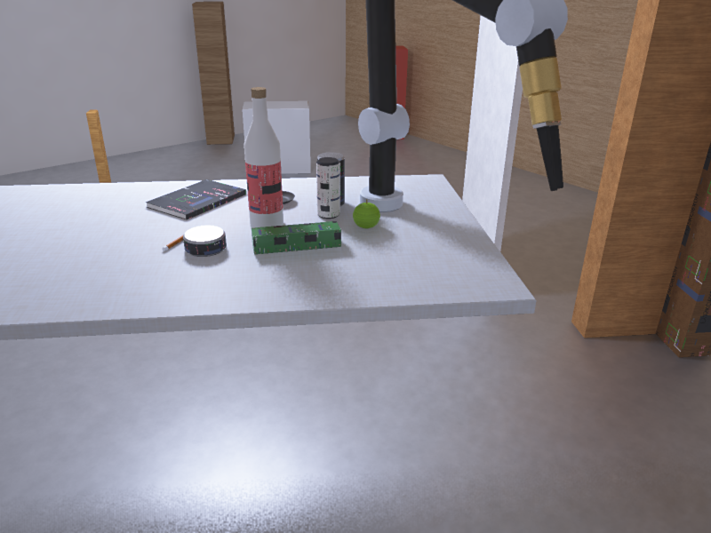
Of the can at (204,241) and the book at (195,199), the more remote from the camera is the book.
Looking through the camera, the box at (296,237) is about 1.22 metres away.
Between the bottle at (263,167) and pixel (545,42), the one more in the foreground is pixel (545,42).
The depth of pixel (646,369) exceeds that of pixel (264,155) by 0.87 metres.
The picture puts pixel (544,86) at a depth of 0.99 metres.
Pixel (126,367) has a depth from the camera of 2.10 metres.
